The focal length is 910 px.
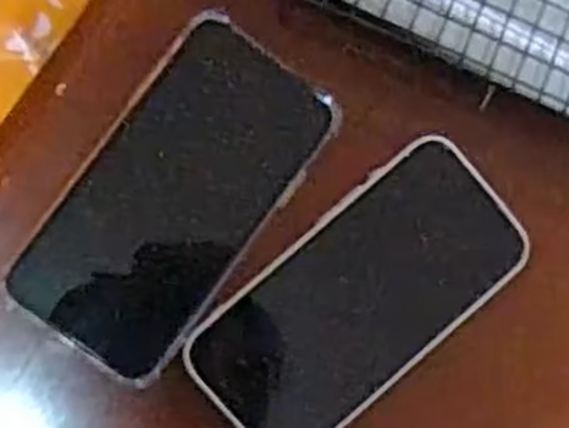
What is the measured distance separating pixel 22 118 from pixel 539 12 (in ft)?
0.762

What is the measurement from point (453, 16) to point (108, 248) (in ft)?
0.591

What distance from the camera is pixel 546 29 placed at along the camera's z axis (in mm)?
402

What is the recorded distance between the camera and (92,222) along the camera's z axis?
1.296 feet

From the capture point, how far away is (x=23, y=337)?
38.9 cm

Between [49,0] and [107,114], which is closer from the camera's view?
[107,114]

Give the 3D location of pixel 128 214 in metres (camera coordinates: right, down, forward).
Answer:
(-0.068, 0.000, 0.401)

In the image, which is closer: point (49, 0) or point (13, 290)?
point (13, 290)

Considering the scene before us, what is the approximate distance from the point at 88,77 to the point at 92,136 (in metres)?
0.027

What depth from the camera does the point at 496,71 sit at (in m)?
0.399

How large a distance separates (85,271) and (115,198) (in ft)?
0.113

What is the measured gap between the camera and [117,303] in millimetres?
398

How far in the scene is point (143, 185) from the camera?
40.3 cm

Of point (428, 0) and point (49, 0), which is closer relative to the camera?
point (428, 0)

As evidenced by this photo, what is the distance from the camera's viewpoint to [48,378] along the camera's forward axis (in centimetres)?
39.1

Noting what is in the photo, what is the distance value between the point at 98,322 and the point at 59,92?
0.102 metres

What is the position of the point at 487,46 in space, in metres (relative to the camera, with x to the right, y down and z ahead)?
(0.089, -0.073, 0.400)

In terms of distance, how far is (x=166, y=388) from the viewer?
0.393m

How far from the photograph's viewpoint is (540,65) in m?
0.401

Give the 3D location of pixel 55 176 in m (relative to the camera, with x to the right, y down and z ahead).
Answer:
(-0.099, -0.016, 0.400)

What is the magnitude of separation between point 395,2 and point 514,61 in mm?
58
